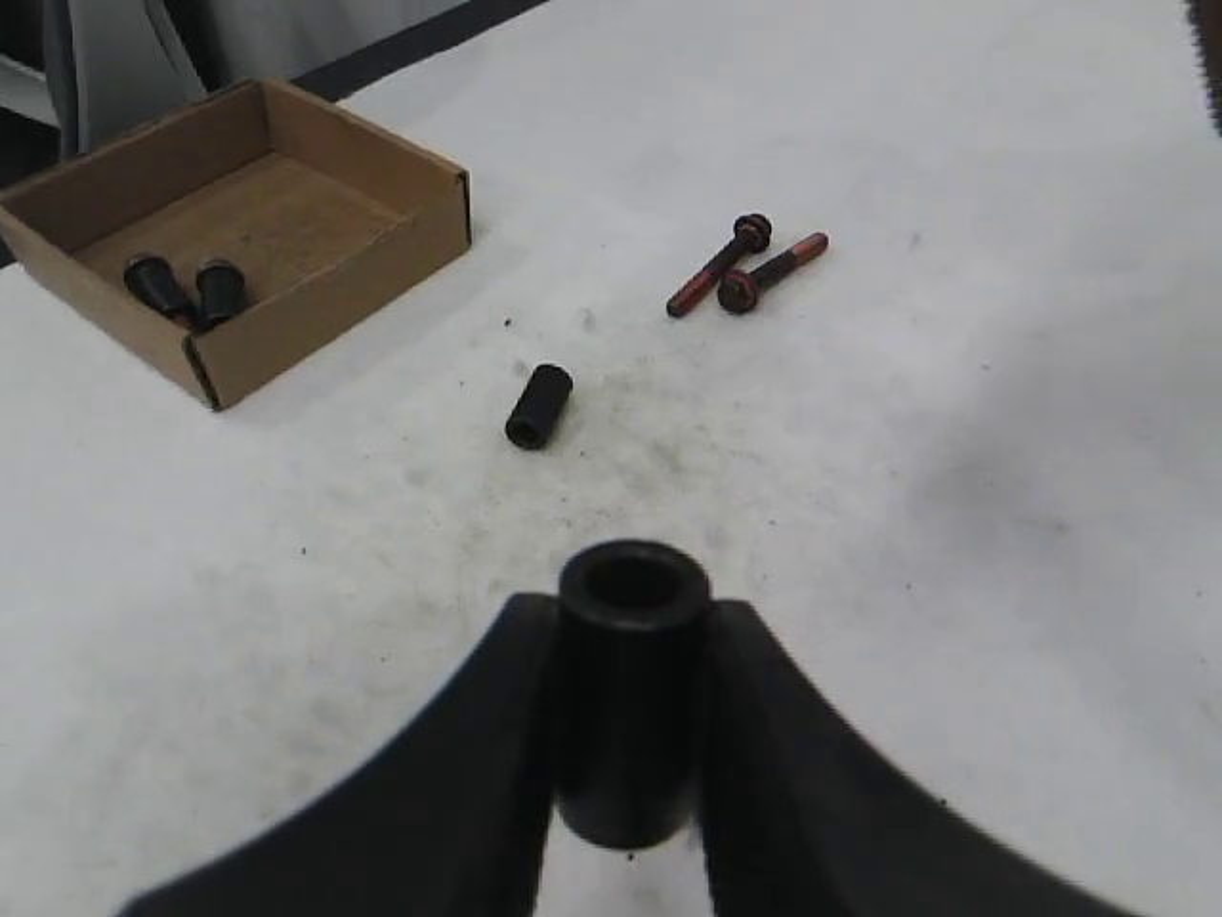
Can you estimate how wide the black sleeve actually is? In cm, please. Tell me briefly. 1.6 centimeters
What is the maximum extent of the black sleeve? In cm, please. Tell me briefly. 3.6 centimeters, roughly.
